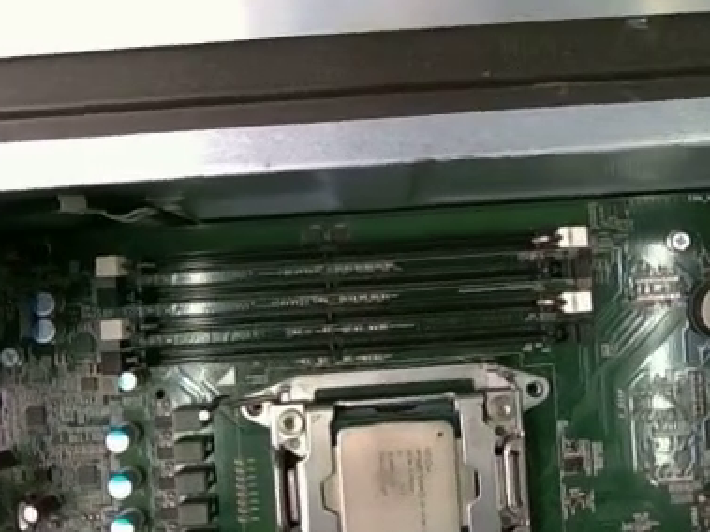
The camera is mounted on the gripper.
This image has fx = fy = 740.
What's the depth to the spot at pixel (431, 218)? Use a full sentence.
Measured from the camera, the spot at pixel (431, 218) is 24.2 centimeters away.

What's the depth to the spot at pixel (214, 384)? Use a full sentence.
Measured from the camera, the spot at pixel (214, 384) is 25.2 centimeters away.

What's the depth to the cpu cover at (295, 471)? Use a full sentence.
Measured from the camera, the cpu cover at (295, 471) is 24.5 centimeters away.

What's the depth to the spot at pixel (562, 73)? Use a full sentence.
Measured from the camera, the spot at pixel (562, 73) is 10.1 centimeters away.

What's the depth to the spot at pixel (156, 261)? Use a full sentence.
Measured from the camera, the spot at pixel (156, 261) is 25.2 centimeters away.

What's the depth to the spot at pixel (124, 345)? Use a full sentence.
Measured from the camera, the spot at pixel (124, 345) is 24.0 centimeters away.

